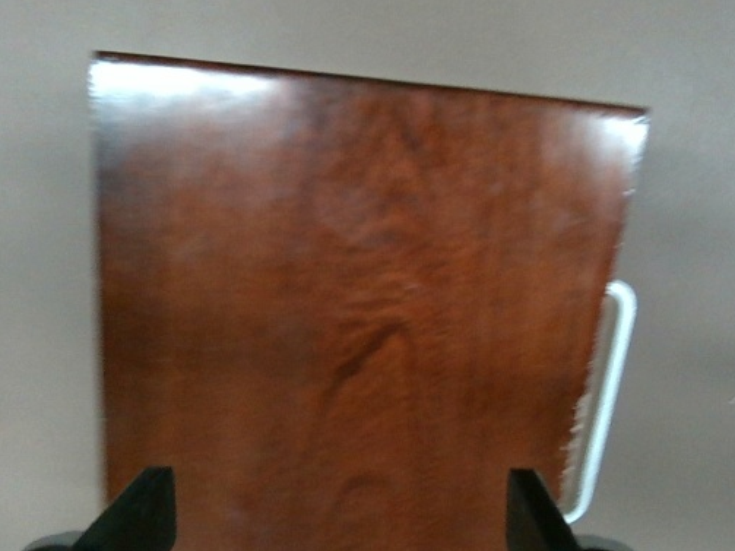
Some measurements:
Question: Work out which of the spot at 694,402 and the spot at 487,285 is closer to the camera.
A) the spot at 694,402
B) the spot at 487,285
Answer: B) the spot at 487,285

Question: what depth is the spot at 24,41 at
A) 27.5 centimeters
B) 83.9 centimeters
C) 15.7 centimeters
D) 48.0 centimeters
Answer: D) 48.0 centimeters

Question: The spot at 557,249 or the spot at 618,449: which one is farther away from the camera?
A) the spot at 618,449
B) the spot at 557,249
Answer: A) the spot at 618,449

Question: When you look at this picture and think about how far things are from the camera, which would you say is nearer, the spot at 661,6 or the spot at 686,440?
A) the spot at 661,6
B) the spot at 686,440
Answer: A) the spot at 661,6

